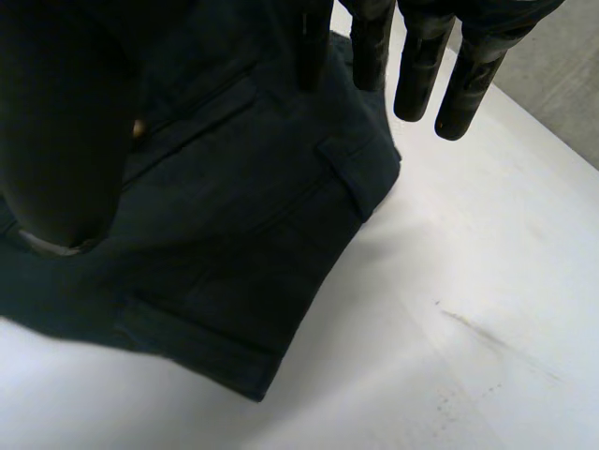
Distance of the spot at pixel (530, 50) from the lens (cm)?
60.5 centimetres
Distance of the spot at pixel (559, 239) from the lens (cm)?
33.1 centimetres
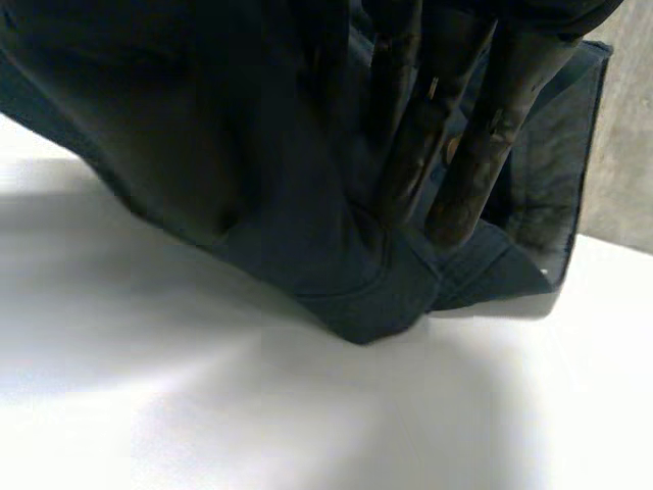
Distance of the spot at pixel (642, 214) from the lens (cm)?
42.6 centimetres
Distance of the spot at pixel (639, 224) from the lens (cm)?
42.9 centimetres
